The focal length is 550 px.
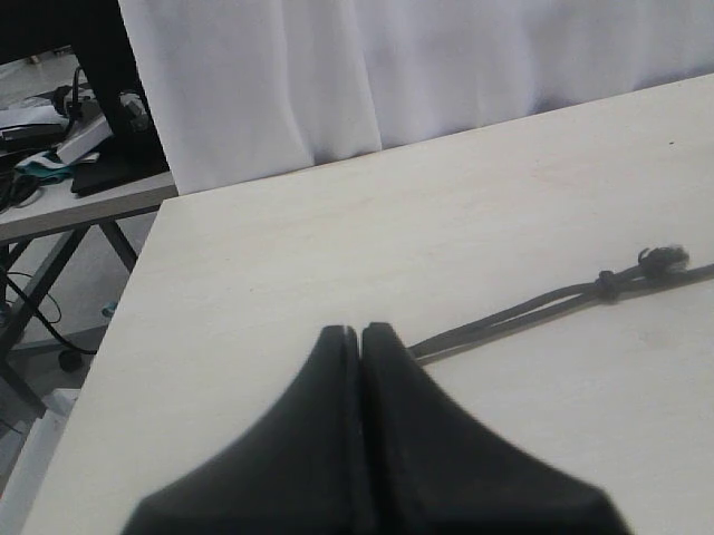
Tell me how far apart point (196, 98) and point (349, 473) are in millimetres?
608

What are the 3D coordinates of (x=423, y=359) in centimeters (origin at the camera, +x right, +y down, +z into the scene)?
(4.7, 8.0, 37.4)

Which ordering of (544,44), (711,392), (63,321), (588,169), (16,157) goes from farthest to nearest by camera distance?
1. (63,321)
2. (16,157)
3. (544,44)
4. (588,169)
5. (711,392)

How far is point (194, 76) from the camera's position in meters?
0.602

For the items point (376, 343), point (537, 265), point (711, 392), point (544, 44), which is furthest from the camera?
point (544, 44)

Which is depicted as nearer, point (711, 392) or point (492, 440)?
point (492, 440)

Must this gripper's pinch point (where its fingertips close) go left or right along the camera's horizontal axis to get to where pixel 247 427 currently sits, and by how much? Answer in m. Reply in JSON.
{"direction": "left", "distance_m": 0.071}

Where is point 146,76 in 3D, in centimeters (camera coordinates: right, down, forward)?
(-22.4, -17.9, 59.6)

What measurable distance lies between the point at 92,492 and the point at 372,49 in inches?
19.60

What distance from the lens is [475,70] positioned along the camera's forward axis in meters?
0.648

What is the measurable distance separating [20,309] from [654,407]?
1022mm

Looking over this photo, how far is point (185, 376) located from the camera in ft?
1.345

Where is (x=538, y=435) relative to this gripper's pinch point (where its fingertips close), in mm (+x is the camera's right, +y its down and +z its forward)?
(101, 77, 192)

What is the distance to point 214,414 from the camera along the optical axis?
0.373 m

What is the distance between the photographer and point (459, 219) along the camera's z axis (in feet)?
1.679

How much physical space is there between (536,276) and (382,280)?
122 mm

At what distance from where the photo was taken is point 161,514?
0.053 m

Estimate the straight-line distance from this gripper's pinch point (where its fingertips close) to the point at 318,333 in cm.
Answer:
30.1

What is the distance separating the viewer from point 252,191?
65.3 cm

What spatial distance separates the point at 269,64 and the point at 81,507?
0.450 m

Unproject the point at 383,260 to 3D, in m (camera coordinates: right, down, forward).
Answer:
(0.025, 0.016, 0.482)

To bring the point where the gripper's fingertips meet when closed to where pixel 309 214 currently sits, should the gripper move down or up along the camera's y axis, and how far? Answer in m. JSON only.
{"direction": "up", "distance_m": 0.062}

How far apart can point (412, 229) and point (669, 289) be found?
214 millimetres

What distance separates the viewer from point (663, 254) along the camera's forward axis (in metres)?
0.408

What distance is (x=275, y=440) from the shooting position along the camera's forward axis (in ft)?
0.236

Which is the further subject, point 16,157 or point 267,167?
point 16,157
